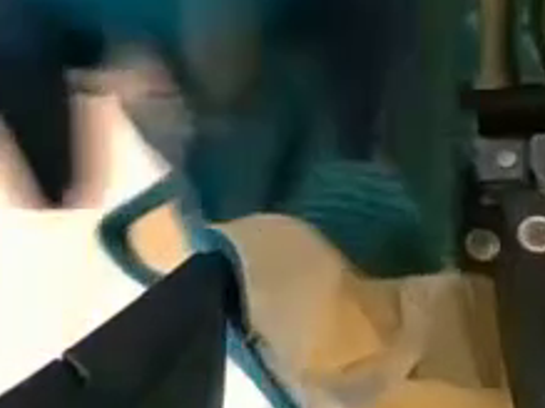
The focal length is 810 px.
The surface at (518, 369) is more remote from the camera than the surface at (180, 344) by 2.0 centimeters.
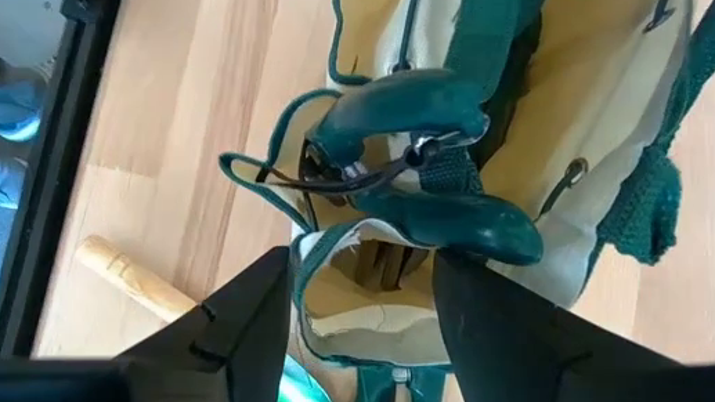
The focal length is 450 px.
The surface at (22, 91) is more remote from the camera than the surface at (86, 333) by 70.3 centimeters.
